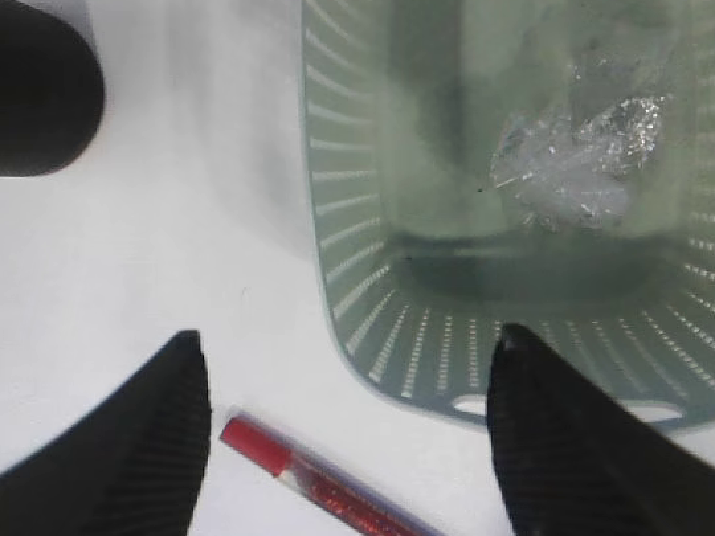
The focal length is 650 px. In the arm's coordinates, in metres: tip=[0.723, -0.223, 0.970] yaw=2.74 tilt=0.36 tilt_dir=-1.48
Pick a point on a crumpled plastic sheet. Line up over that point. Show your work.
Crumpled plastic sheet: pixel (580, 160)
Spot straight below the gripper: (404, 224)
Gap right in the picture ≈ 0.073 m
Gap up in the picture ≈ 0.029 m
Picture right, in the arm's axes = (cos(yaw), sin(yaw)) = (cos(2.74), sin(2.74)) = (-0.920, 0.391)
Picture up, in the arm's axes = (-sin(yaw), cos(yaw)) = (-0.391, -0.920)
Move = gap right * picture right + gap up * picture up = 0.073 * (-0.920, 0.391) + 0.029 * (-0.391, -0.920) = (-0.078, 0.002) m
Goal = tip + move = (0.723, -0.223) + (-0.078, 0.002) = (0.645, -0.221) m
Length of the move = sqrt((-0.078)^2 + 0.002^2) = 0.078 m
Lined up before the move (within 0.02 m)? 0.078 >= 0.02, so no
